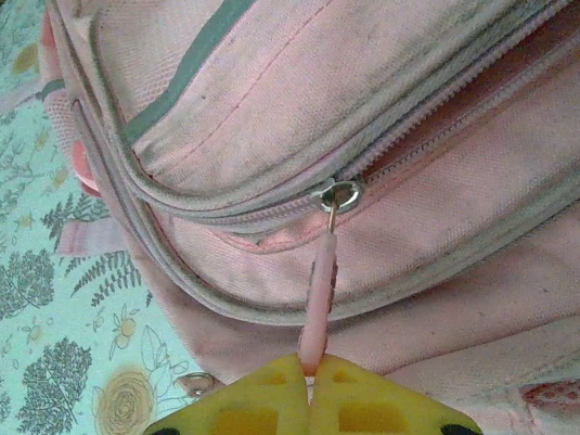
the point at [10, 165] observed depth = 0.38 meters
foreground pick, the point at [424, 80] vs the point at [101, 323] = The point at [424, 80]
the point at [545, 119] depth from viewpoint = 0.11 meters
camera depth of the point at [437, 219] = 0.12 meters
